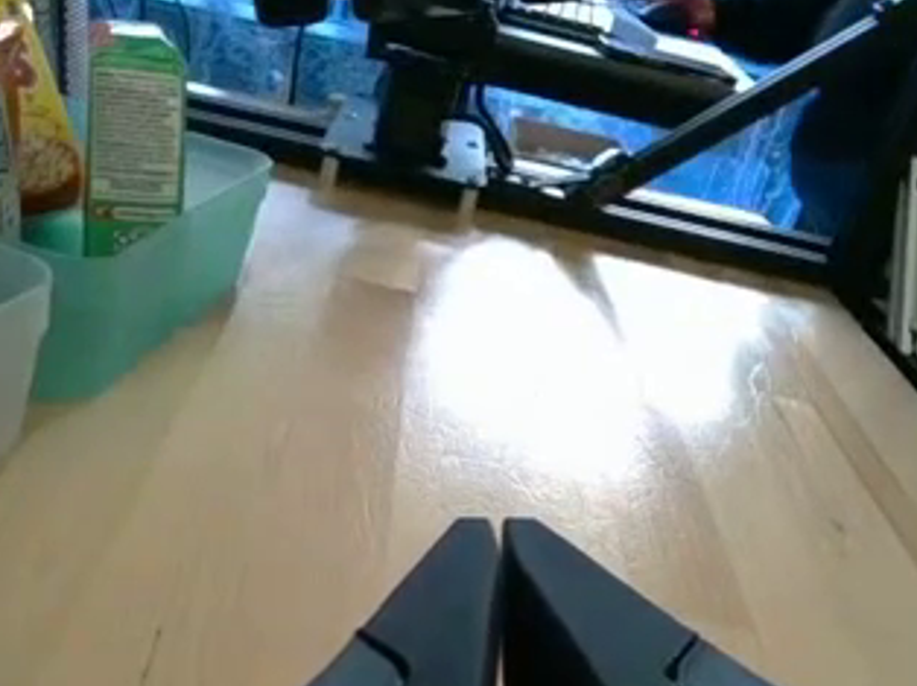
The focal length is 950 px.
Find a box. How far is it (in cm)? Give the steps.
Pixel: (138, 68)
Edges: (85, 138), (182, 140)
Size in pixels = √((182 - 85)² + (140 - 138)²) = 97 px
Real size ≈ 4.1 cm
Depth = focal length · real size / size in pixels = 950 · 4.1 / 97 = 40.2 cm
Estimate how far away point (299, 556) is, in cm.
33.3
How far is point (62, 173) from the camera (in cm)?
48.6
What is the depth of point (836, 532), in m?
0.43
